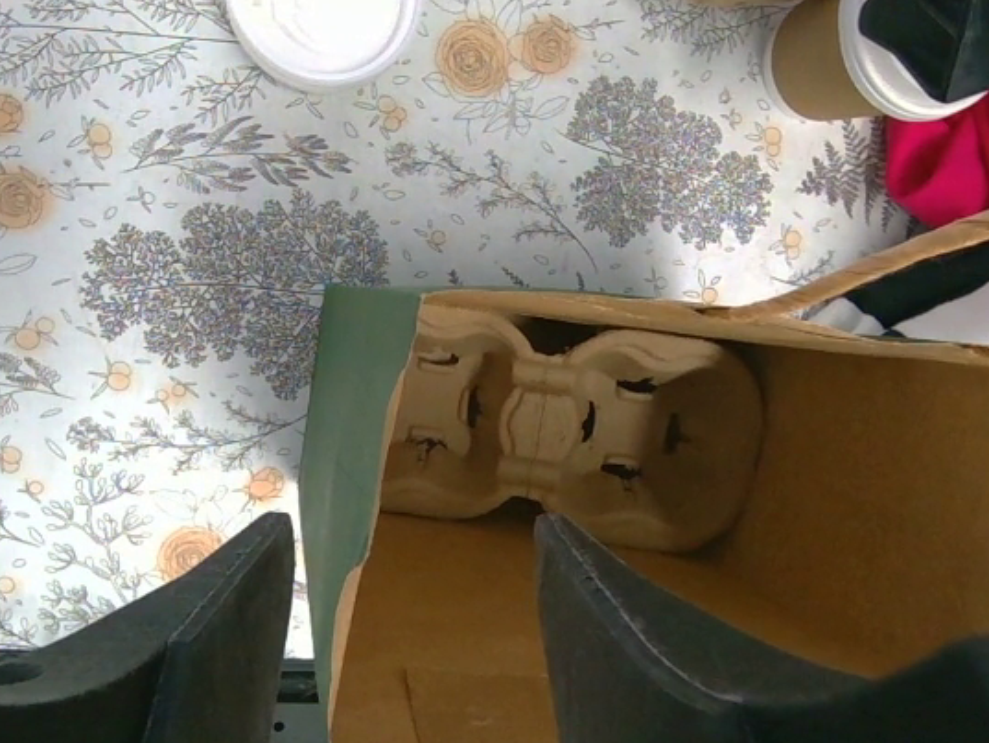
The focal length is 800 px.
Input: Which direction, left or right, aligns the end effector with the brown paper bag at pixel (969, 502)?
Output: Right
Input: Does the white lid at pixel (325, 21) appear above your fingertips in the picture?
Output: Yes
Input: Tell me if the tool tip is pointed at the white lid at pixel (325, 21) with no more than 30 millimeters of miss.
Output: No
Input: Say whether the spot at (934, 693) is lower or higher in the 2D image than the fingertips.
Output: Lower
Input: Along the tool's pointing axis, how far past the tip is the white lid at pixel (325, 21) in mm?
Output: 301 millimeters
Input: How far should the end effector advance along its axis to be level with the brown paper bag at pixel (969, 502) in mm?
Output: 62 millimeters
